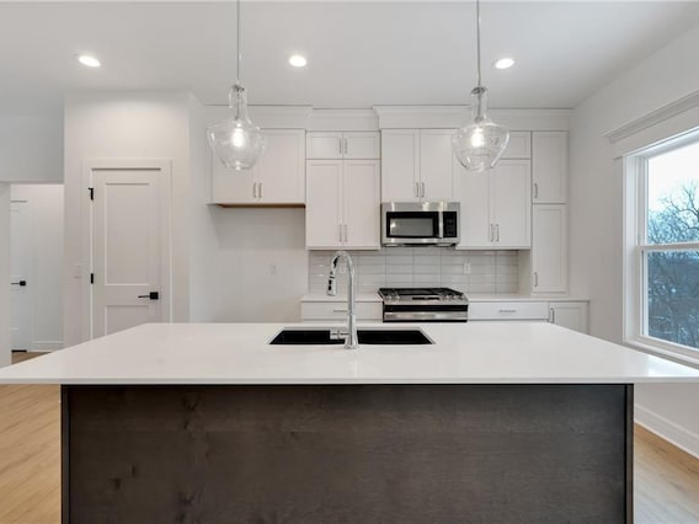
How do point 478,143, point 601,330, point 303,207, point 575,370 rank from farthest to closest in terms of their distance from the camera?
1. point 303,207
2. point 601,330
3. point 478,143
4. point 575,370

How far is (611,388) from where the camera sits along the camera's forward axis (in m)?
1.42

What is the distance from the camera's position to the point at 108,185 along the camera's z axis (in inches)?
134

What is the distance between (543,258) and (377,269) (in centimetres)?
165

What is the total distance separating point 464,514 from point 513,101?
3397 millimetres

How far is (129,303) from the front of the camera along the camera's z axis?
3.42 metres

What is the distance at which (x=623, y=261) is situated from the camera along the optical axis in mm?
3011

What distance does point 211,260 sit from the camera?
3872 millimetres

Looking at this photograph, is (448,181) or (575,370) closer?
(575,370)

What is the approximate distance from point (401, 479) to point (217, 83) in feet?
10.5

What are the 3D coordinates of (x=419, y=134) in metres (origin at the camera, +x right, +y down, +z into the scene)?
(0.68, -1.24, 3.70)

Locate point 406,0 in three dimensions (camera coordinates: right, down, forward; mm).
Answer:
(330, -1505, 2188)

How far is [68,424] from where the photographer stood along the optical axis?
143 centimetres

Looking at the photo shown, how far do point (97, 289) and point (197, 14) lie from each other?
2.44 meters

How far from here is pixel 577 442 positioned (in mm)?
1420

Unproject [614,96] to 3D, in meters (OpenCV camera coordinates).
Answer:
(2.17, -1.35, 3.09)

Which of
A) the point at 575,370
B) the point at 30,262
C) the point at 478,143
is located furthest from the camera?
the point at 30,262

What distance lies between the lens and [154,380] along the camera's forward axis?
48.6 inches

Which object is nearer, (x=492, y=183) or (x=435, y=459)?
(x=435, y=459)

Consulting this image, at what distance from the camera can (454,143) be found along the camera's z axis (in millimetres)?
1975

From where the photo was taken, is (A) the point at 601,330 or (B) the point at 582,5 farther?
(A) the point at 601,330

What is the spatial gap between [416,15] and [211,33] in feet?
4.35

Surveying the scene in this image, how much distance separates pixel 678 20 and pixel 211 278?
410 centimetres
